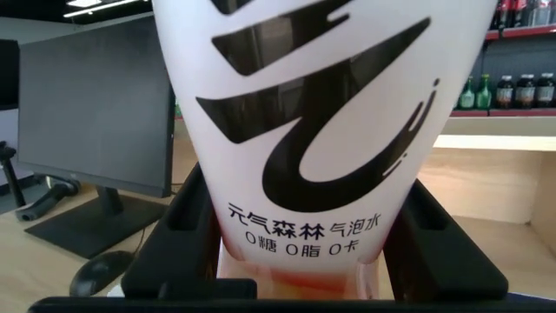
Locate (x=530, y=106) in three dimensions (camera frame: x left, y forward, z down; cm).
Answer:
(-137.9, 155.3, -27.5)

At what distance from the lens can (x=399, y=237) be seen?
86mm

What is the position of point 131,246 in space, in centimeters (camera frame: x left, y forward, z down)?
(26.6, 51.3, 16.3)

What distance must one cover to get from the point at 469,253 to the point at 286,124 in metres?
0.059

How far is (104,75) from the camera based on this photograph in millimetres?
502

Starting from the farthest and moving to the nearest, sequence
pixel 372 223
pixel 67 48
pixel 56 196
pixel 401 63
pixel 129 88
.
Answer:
pixel 56 196 → pixel 67 48 → pixel 129 88 → pixel 372 223 → pixel 401 63

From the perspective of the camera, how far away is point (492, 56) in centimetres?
173.4

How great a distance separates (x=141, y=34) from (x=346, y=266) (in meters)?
0.497

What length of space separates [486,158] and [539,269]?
17.4 cm

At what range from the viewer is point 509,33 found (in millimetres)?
1527

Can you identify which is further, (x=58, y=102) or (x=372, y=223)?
(x=58, y=102)

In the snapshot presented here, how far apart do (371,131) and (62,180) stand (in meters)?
0.897

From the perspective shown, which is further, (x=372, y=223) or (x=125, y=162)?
(x=125, y=162)

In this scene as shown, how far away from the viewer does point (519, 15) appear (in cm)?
150.2

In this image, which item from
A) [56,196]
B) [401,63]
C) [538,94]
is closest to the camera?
[401,63]

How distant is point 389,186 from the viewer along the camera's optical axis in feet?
0.218

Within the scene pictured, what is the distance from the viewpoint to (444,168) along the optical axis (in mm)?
505

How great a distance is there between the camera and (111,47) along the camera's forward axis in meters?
0.493

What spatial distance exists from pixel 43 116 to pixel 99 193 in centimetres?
20.8

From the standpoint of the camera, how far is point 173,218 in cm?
8.5

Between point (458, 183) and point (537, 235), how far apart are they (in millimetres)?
129

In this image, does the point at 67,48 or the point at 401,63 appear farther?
the point at 67,48

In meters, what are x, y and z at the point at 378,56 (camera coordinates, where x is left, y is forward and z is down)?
(-0.016, 0.047, -0.016)
